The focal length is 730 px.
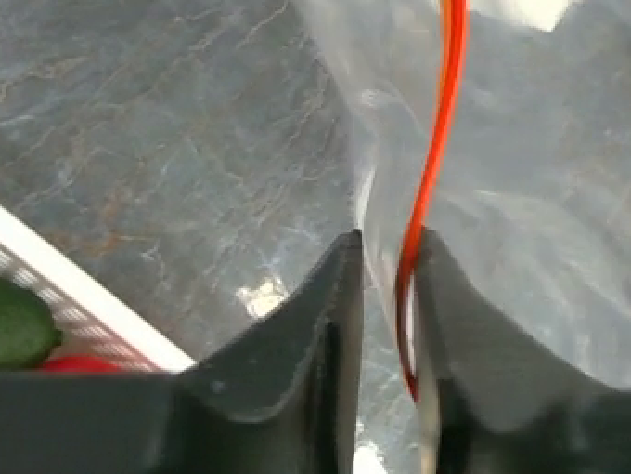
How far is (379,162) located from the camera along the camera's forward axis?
0.407 metres

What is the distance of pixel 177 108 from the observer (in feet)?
1.204

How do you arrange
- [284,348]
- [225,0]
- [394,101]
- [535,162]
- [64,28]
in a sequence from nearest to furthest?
[284,348]
[64,28]
[225,0]
[394,101]
[535,162]

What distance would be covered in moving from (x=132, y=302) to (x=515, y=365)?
30.0 centimetres

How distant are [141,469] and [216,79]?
1.162ft

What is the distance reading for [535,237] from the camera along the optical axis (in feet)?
1.468

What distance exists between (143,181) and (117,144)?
0.070ft

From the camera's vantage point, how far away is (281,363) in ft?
0.282

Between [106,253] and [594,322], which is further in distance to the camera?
[594,322]

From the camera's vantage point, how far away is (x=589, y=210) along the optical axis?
1.522 ft

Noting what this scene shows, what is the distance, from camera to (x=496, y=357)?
84 millimetres

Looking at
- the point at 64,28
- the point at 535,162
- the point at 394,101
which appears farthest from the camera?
the point at 535,162

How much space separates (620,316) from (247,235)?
0.260 metres

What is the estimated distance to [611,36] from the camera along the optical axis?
1.545ft

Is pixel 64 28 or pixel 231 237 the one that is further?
pixel 231 237

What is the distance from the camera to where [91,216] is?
0.353 m

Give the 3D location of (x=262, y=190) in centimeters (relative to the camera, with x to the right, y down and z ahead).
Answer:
(-2.7, -2.5, 38.4)

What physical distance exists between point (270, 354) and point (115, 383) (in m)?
0.053

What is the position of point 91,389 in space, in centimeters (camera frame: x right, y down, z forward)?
(-1.0, 0.7, 3.7)

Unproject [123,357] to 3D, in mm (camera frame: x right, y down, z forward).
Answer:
(-74, 46, 297)

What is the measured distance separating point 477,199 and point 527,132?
5.7 cm

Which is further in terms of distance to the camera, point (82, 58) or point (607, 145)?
point (607, 145)

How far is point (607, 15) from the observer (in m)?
0.469
